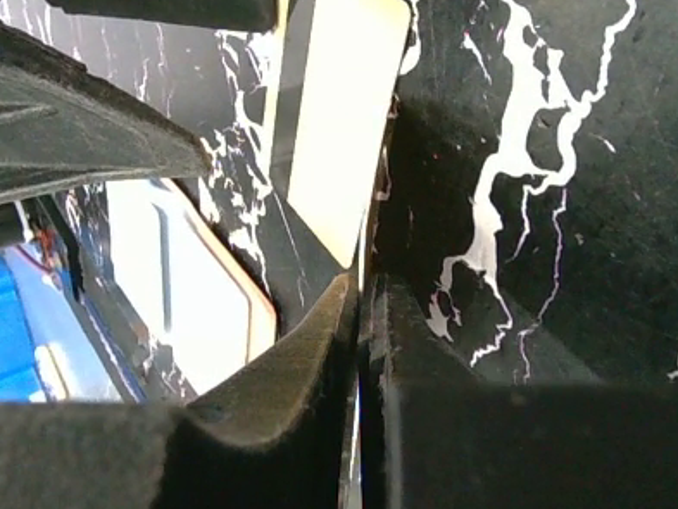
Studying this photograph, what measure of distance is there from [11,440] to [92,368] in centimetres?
66.0

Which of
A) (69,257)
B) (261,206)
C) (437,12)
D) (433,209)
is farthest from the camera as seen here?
(69,257)

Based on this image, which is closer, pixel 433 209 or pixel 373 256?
pixel 433 209

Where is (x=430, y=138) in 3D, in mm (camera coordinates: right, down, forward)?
(22, -27, 157)

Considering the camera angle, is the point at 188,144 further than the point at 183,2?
No

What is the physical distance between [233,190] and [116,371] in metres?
0.339

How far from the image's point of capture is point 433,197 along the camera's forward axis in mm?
163

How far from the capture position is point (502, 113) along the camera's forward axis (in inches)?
5.34

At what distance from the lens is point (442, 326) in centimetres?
17.7

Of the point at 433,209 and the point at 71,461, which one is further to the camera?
the point at 433,209

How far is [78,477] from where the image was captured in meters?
0.033

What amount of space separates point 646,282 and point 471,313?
0.052 meters

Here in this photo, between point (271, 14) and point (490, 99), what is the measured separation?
0.083 metres

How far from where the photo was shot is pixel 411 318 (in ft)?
0.380

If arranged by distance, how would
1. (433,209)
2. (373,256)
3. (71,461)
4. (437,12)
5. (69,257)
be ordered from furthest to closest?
(69,257)
(373,256)
(433,209)
(437,12)
(71,461)

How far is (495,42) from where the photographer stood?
131 mm

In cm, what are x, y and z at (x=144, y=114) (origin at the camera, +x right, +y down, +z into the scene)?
(-4.3, -3.1, 15.3)

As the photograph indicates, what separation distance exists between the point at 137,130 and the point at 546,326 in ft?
0.328

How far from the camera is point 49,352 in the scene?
0.877 m

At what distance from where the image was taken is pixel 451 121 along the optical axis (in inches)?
5.87

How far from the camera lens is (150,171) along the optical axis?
166 mm

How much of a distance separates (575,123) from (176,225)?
0.207 m

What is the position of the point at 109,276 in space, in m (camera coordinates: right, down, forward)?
(-0.153, 0.014, 0.472)
